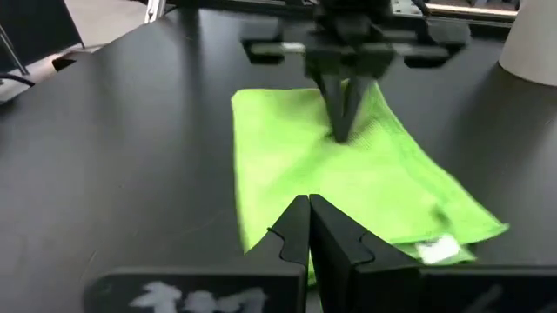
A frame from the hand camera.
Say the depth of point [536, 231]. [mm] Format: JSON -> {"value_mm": 202}
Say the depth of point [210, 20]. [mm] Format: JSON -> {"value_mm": 476}
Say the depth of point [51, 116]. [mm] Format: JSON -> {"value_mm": 268}
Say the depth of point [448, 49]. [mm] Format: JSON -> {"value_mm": 231}
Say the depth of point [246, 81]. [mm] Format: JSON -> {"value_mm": 335}
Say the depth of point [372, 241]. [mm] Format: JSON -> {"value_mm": 68}
